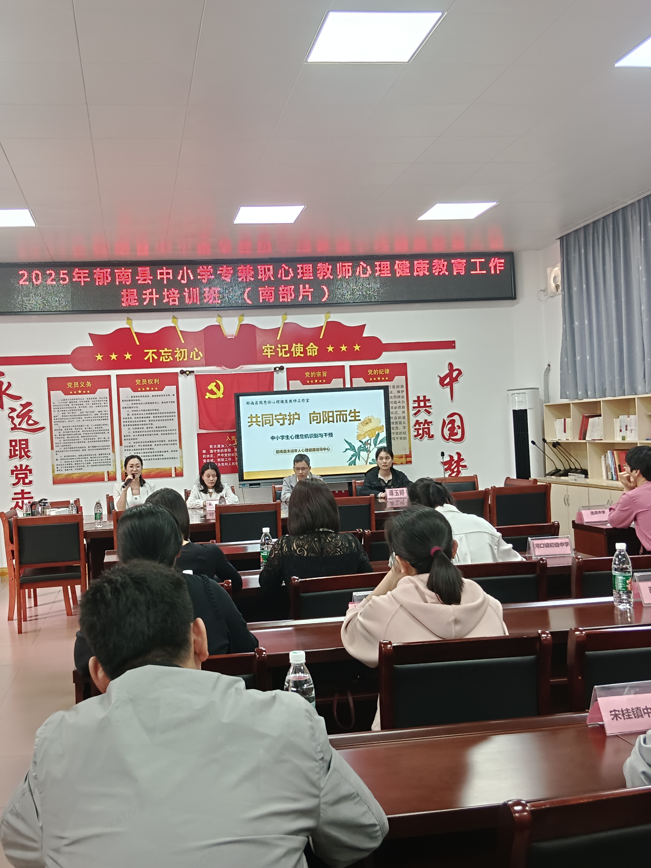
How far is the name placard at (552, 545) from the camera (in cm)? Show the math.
Endpoints: (528, 547), (572, 546)
Physical size: about 21.3 cm
Size in the image = sqrt((572 - 528)^2 + (547 - 546)^2) = 44 px
Focal length: about 870 px
Depth = focal length * physical size / size in the image = 870 * 21.3 / 44 = 421.2 cm
